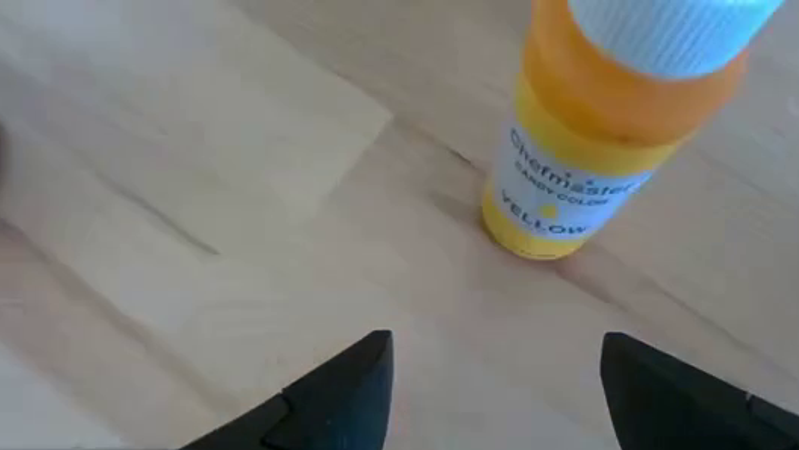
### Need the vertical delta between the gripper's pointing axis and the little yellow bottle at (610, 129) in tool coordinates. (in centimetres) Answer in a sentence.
In the eye-in-hand camera, the up/down gap between the gripper's aim and the little yellow bottle at (610, 129) is 4.9 cm up.

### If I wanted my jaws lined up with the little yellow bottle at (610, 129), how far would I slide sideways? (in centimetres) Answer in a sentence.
The left/right gap between the gripper fingers and the little yellow bottle at (610, 129) measures 1.3 cm to the right.

